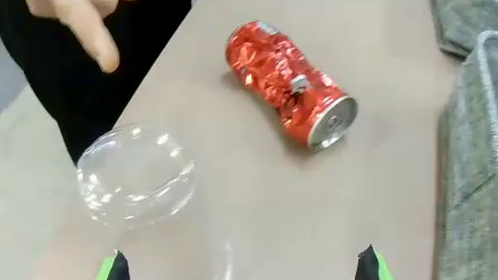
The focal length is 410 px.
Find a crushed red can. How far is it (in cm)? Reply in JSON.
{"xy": [317, 112], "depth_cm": 29.0}
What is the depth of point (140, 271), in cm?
26.7
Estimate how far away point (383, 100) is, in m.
0.355
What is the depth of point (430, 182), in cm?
29.9
